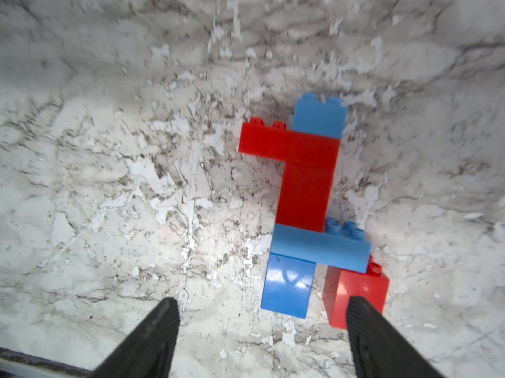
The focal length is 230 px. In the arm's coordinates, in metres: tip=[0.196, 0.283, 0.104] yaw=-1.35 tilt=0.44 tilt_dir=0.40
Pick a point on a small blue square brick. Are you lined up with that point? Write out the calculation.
Small blue square brick: pixel (290, 273)
Going straight down, the gripper lands at: (264, 268)
Error right in the image ≈ 0.015 m
Error up in the image ≈ -0.002 m
Image right, in the arm's axes = (cos(yaw), sin(yaw)) = (cos(-1.35), sin(-1.35)) = (0.219, -0.976)
Image up, in the arm's axes = (-sin(yaw), cos(yaw)) = (0.976, 0.219)
Move = error right × image right + error up × image up = 0.015 × (0.219, -0.976) + (-0.002) × (0.976, 0.219) = (0.001, -0.015) m
New position = tip + move = (0.196, 0.283) + (0.001, -0.015) = (0.197, 0.268) m
Length of the move = √(0.001² + (-0.015)²) = 0.015 m
Lined up (within 0.02 m)? 0.015 < 0.02, so yes
